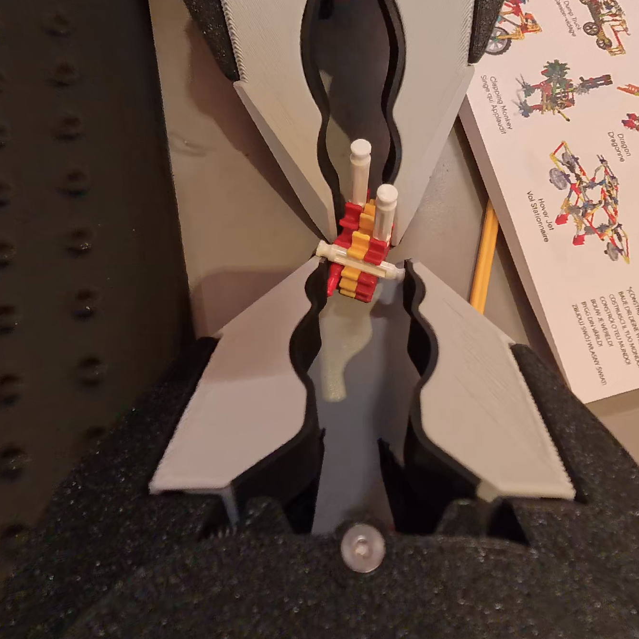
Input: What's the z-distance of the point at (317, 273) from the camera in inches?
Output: 4.9 in
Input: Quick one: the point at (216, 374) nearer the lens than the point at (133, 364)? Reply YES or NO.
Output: YES
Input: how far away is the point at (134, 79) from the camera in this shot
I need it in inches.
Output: 6.1 in
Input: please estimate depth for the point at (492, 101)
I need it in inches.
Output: 5.8 in
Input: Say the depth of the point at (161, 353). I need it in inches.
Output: 5.4 in
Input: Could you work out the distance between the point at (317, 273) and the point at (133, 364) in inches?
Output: 2.6 in
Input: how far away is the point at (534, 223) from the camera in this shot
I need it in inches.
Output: 5.4 in
